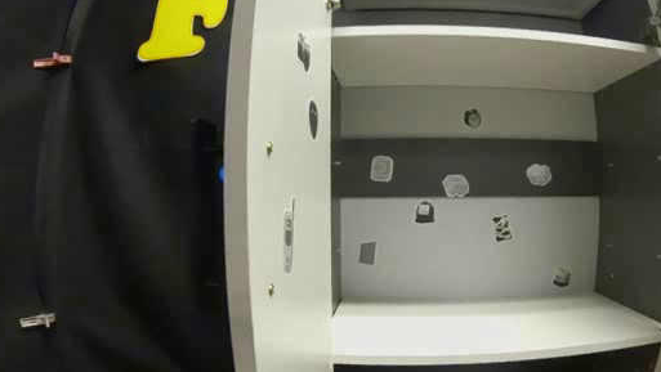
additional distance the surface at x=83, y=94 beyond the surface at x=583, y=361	25.3 centimetres
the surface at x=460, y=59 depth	57.3 centimetres
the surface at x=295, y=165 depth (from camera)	33.0 centimetres
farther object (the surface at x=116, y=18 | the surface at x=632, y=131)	the surface at x=116, y=18
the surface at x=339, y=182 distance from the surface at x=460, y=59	31.3 centimetres
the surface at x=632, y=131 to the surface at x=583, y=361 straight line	50.6 centimetres
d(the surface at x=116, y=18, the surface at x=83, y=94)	25.4 centimetres
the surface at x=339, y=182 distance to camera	72.1 centimetres
